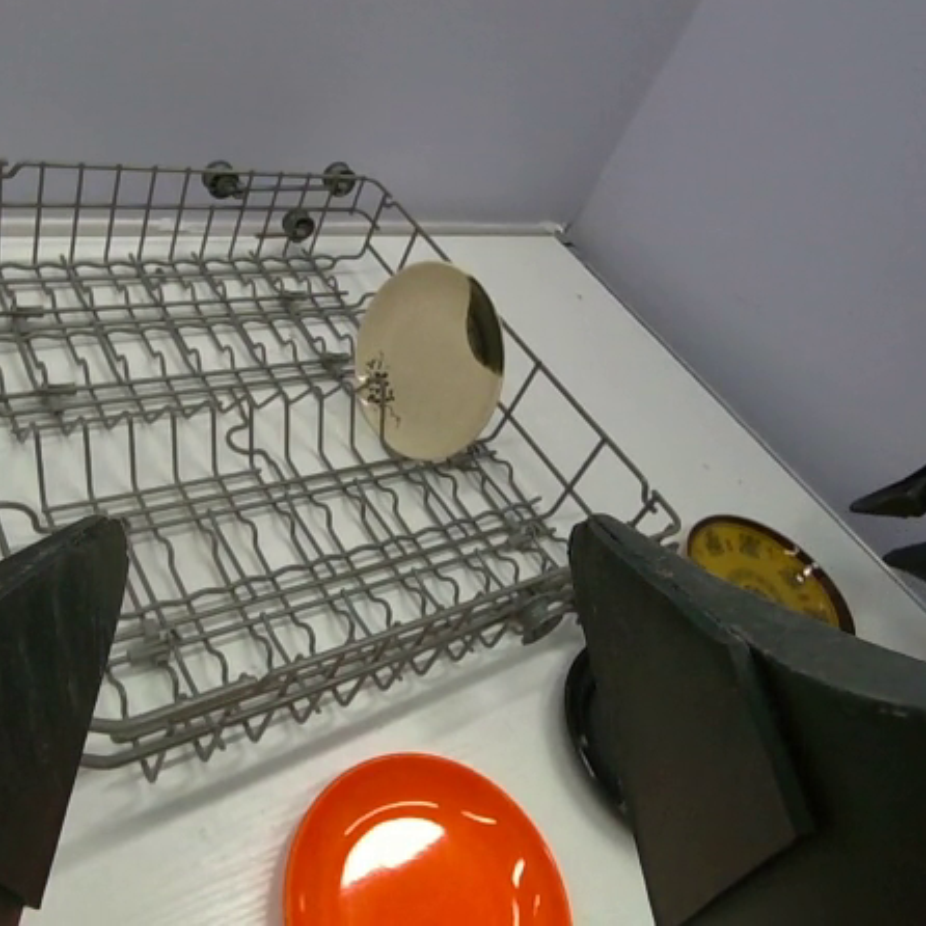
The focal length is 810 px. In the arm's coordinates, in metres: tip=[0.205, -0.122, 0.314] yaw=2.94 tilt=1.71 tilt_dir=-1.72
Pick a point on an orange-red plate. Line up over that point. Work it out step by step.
Orange-red plate: pixel (412, 841)
Going straight down, the gripper lands: below the picture
Gap right in the picture ≈ 0.125 m
Gap up in the picture ≈ 0.072 m
Picture right, in the arm's axes = (cos(yaw), sin(yaw)) = (cos(2.94), sin(2.94)) = (-0.980, 0.200)
Picture up, in the arm's axes = (-sin(yaw), cos(yaw)) = (-0.200, -0.980)
Move = gap right × picture right + gap up × picture up = 0.125 × (-0.980, 0.200) + 0.072 × (-0.200, -0.980) = (-0.137, -0.046) m
Goal = tip + move = (0.205, -0.122) + (-0.137, -0.046) = (0.068, -0.168) m
Distance to move = √((-0.137)² + (-0.046)²) = 0.145 m
Lined up before moving (within 0.02 m)? 0.145 ≥ 0.02, so no
